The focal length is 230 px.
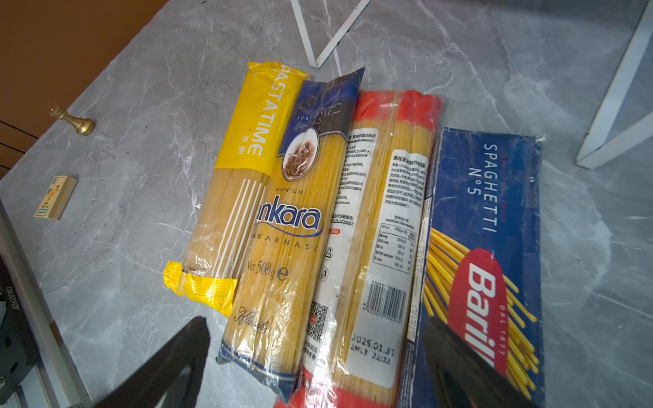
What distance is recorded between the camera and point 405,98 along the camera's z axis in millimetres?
215

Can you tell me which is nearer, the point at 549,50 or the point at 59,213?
the point at 549,50

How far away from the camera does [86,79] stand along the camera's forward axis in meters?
0.436

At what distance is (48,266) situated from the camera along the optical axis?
30.1cm

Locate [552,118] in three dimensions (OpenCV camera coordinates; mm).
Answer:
(212, -67, 207)

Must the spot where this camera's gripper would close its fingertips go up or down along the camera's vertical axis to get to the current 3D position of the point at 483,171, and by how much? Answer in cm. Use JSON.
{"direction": "up", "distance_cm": 6.8}

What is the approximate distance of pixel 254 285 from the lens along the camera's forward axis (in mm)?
185

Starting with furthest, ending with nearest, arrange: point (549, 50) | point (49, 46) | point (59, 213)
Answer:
point (49, 46) → point (59, 213) → point (549, 50)

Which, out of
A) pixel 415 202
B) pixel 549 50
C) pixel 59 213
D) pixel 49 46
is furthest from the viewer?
pixel 49 46

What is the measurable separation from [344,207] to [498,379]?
13.9 cm

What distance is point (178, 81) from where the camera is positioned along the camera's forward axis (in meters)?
0.369

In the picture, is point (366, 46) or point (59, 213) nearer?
point (366, 46)

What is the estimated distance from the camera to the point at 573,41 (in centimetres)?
22.7

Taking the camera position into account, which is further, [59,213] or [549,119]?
[59,213]

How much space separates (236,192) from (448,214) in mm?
183

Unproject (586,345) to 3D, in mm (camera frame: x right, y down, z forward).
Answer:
(177, 92, 152)

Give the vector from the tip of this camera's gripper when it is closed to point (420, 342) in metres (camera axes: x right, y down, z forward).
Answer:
(0.066, 0.037, 0.052)

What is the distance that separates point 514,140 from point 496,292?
0.365 feet

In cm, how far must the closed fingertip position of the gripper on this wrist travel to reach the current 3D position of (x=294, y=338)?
8.4

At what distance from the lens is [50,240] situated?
0.317 m

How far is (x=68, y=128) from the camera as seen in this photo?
405 millimetres

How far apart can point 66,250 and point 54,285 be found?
40 millimetres

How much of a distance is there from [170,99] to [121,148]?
101mm

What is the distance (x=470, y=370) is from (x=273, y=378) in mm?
131

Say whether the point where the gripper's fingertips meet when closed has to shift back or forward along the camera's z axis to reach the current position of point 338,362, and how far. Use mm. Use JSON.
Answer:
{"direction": "forward", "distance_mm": 60}

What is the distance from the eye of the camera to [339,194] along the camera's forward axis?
20.3 centimetres

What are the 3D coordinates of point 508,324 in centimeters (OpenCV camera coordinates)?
(11.2, 7.1, 13.5)
